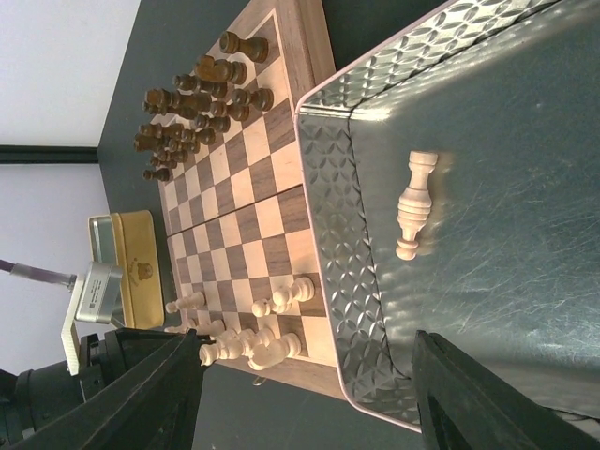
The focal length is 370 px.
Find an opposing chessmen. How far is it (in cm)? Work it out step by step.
Pixel: (415, 201)
Edges: (406, 260), (422, 151)
Apparent size = sqrt((422 - 406)^2 + (260 - 151)^2) = 110 px
Actual size ≈ 5.8 cm
Distance = focal length * actual size / apparent size = 370 * 5.8 / 110 = 19.5 cm
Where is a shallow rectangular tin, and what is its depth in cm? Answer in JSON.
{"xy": [488, 84], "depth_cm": 16.7}
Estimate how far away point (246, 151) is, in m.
0.29
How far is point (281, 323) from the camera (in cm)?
28.0
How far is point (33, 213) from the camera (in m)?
0.74
